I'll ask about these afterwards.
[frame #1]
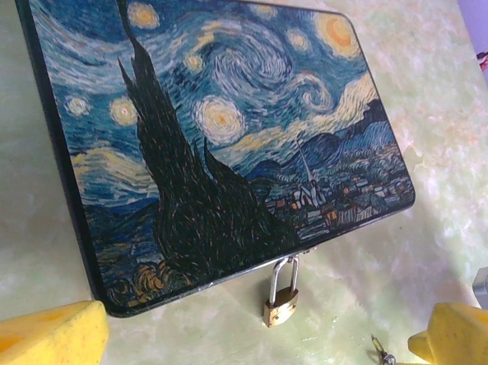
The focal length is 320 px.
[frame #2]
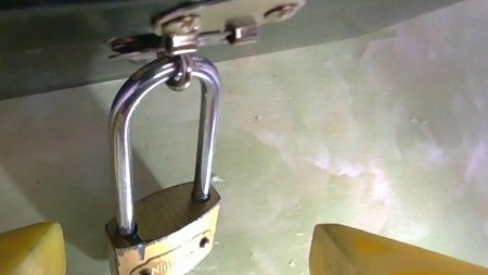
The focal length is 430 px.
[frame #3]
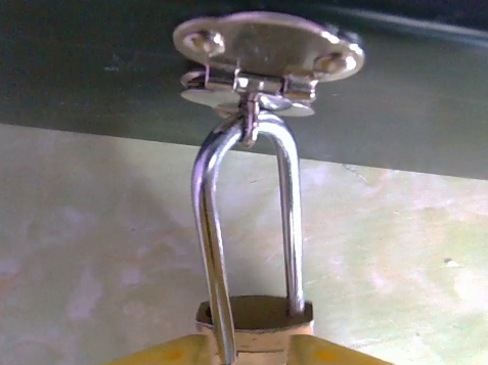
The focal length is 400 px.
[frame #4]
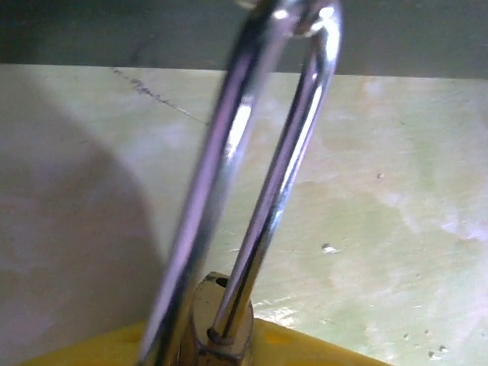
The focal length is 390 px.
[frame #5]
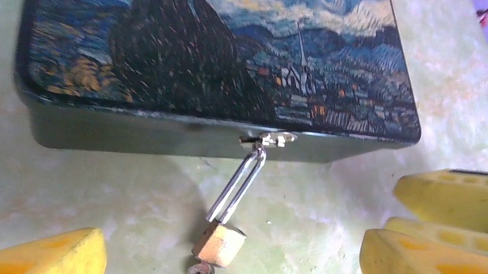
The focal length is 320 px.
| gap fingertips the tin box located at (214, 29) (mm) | 103 |
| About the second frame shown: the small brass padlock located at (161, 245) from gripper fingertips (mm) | 13 |
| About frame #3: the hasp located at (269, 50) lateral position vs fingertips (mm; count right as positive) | 3 |
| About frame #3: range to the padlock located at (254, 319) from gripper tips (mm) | 3 |
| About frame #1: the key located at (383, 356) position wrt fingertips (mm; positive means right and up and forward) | 116, -221, 134 |
